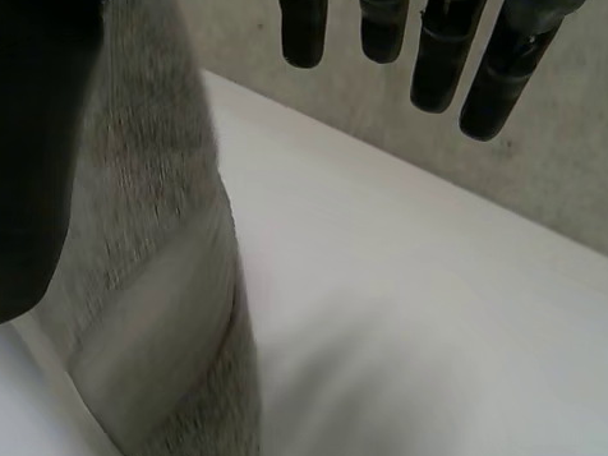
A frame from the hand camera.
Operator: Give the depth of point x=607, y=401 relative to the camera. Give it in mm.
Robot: 419 millimetres
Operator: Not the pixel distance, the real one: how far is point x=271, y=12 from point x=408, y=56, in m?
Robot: 0.237 metres
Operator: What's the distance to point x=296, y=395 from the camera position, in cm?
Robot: 35.2 centimetres
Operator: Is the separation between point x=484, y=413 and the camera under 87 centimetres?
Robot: yep
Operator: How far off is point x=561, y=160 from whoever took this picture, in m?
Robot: 0.635 metres
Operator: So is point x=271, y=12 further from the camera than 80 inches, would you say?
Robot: nope
